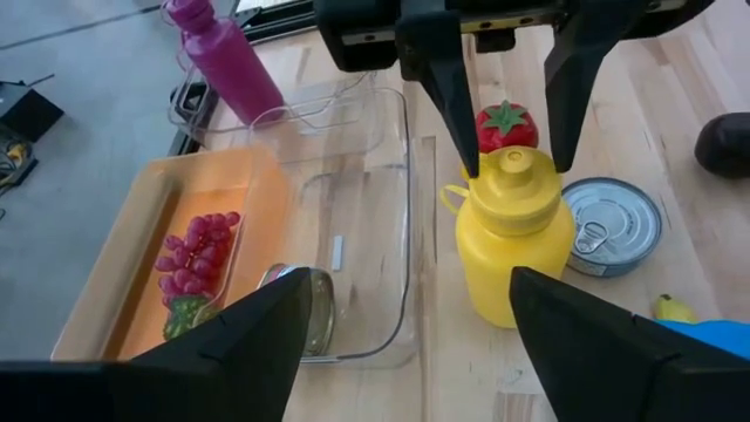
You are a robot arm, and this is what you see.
What's the vertical misalignment between the gripper heading and the red tomato seen at (506, 128), seen in the wrist cam? No need to be exact.
up 0.01 metres

What's the left-right separation from the fingertips to the tuna can seen at (613, 209)?
Options: right 0.19 metres | left 0.19 metres
right 0.19 metres

Gripper needs to go left or right to reach the red tomato seen at (506, 128)?
Options: left | right
right

fingertips to the red tomato seen at (506, 128), forward component along the tool axis only?
Options: 0.27 metres | 0.14 metres
0.27 metres

